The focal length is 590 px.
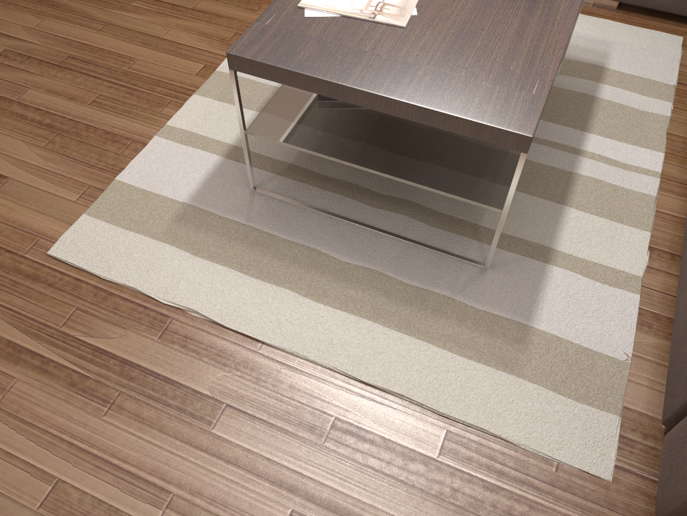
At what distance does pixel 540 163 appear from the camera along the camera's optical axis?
7.11 feet

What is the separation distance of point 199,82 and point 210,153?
44 centimetres

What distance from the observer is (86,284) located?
1.85 m

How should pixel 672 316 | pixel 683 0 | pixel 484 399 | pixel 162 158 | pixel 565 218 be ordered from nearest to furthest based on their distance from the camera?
pixel 484 399
pixel 672 316
pixel 565 218
pixel 162 158
pixel 683 0

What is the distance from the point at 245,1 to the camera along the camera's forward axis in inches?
111

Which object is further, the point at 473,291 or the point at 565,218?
the point at 565,218

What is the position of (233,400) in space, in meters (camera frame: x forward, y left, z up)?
(1.63, 0.30, -0.39)

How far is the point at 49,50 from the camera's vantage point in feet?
8.50

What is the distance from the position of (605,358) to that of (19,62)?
8.36 ft

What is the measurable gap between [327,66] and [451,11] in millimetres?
454

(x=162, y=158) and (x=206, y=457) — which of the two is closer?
(x=206, y=457)

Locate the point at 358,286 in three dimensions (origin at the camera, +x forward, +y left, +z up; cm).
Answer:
(184, -5, -9)

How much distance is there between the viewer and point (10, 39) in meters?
2.64

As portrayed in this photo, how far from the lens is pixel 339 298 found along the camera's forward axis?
5.96 ft

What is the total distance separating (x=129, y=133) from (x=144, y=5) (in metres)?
0.90

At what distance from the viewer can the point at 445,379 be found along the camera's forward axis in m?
1.65

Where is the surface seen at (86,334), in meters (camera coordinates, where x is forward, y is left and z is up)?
(1.75, 0.75, -0.22)

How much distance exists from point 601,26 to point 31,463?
9.14ft

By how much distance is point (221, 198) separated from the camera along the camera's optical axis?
6.76 feet

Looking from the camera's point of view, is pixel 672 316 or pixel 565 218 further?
pixel 565 218

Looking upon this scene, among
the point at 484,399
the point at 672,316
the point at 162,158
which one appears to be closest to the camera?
the point at 484,399

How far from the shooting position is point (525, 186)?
2093mm

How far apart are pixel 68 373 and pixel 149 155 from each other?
0.87 m
